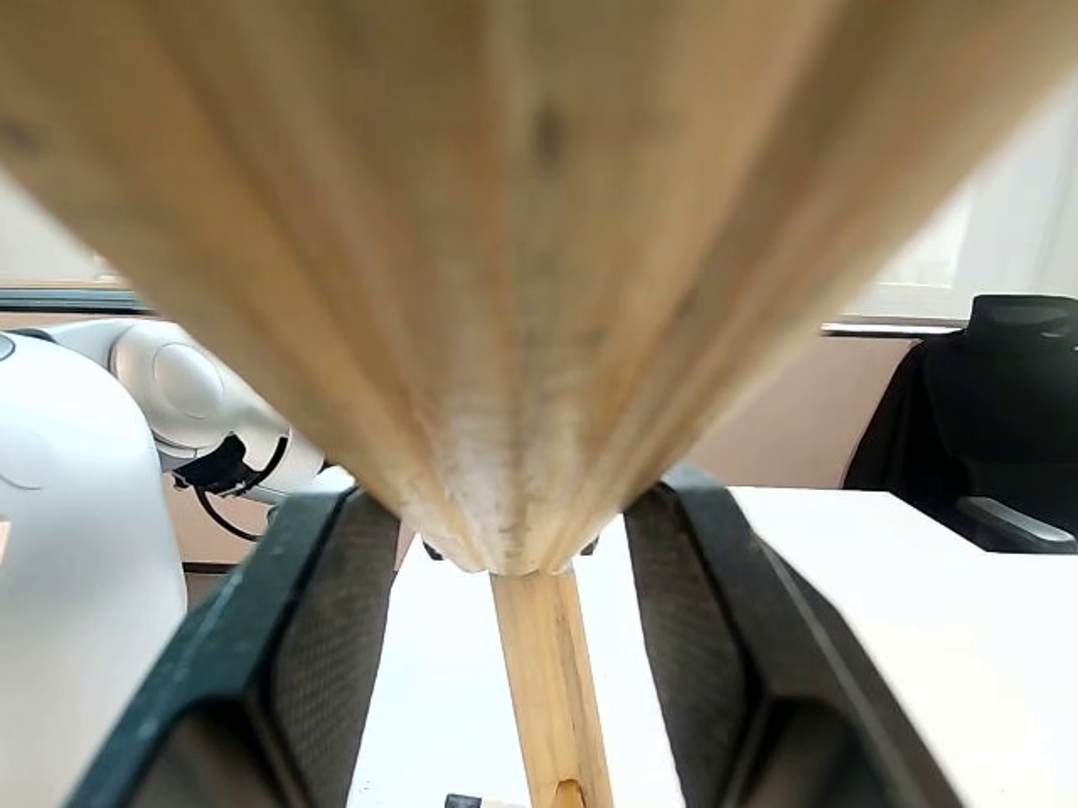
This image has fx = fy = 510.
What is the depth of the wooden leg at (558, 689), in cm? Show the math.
True size ≈ 2.0 cm
Endpoints: (512, 698), (592, 684)
Size in the image = √((592 - 512)² + (698 - 684)²) = 81 px
Depth = focal length · true size / size in the image = 510 · 2.0 / 81 = 12.6 cm
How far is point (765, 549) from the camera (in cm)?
6.5
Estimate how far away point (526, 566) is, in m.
0.104
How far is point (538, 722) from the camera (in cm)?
12.4
